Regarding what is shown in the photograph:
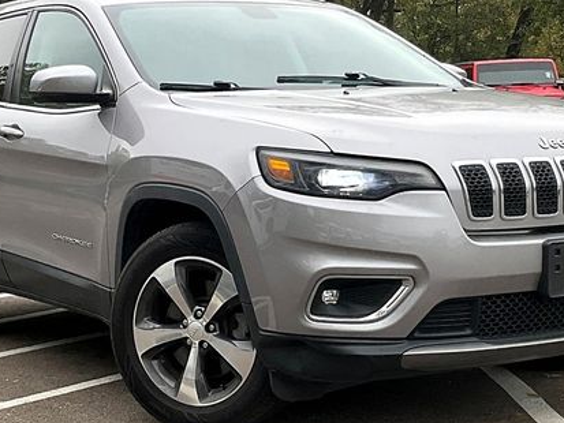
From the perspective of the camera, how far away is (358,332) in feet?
12.6

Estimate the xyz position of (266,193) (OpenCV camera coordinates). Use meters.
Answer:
(-0.05, -0.06, 3.90)

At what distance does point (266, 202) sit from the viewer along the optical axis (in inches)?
153

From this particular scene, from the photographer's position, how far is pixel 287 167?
390 centimetres

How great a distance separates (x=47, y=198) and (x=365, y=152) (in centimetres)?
179

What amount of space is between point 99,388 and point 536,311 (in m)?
2.10

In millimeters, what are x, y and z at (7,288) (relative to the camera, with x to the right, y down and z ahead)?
(-1337, 376, 5596)

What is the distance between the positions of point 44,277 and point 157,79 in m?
1.10

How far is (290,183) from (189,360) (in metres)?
0.86

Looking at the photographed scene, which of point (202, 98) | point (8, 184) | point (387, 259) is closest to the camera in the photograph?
point (387, 259)

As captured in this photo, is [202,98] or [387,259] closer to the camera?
[387,259]

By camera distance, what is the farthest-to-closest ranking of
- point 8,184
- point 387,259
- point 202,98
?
point 8,184, point 202,98, point 387,259

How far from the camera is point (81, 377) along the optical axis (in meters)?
5.37

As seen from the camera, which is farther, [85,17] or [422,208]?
[85,17]

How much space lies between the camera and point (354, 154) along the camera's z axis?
12.6 ft

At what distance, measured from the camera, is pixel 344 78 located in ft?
16.8

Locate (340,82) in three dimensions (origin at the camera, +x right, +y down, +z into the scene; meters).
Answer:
(0.26, -0.57, 5.06)

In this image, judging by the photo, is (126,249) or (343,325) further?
(126,249)

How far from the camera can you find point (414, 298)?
3804 mm

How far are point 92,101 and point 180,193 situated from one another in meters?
0.72

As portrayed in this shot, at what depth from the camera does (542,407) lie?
462 centimetres

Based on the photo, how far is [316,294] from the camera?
12.6 feet

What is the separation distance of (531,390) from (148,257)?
1.76 m
